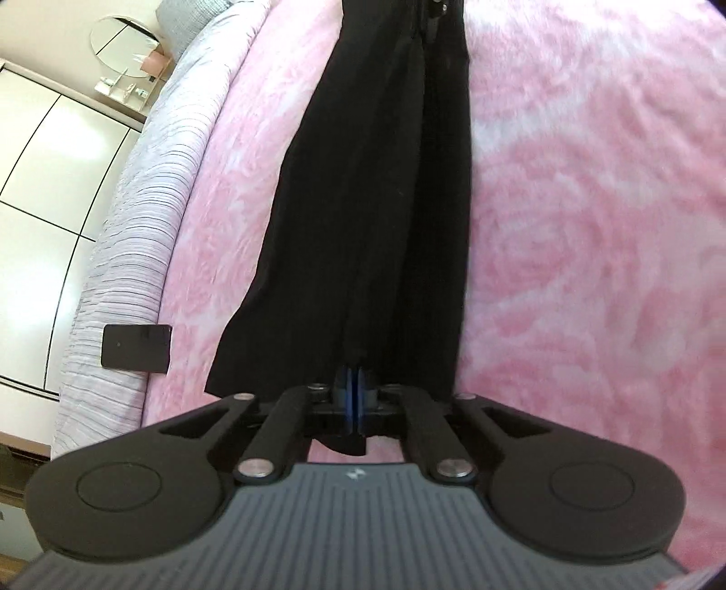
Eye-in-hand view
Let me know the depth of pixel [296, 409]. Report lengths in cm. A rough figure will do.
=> 9 cm
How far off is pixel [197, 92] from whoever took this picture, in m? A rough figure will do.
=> 0.64 m
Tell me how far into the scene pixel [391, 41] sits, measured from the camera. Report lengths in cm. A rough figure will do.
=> 29 cm
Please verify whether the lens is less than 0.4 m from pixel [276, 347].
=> yes
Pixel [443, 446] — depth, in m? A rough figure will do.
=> 0.07 m
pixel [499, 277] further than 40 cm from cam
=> no
